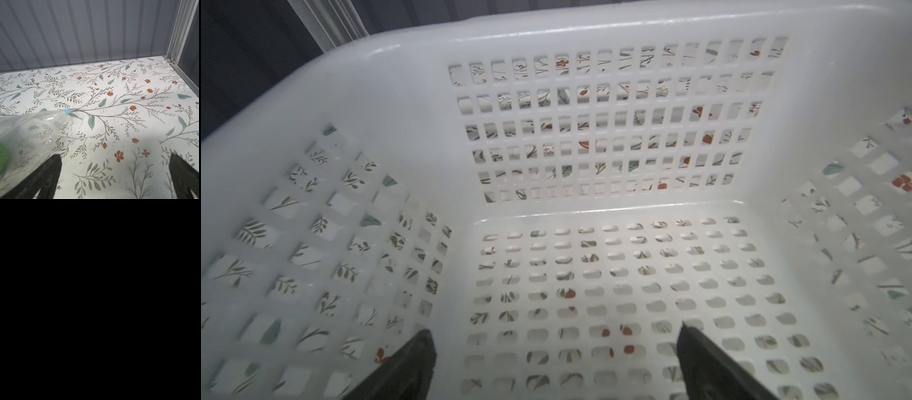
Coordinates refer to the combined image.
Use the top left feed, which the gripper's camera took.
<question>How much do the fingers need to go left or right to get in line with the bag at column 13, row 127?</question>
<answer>22.0 cm to the left, roughly.</answer>
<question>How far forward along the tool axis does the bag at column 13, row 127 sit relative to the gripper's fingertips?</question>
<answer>About 13.1 cm along the axis.</answer>
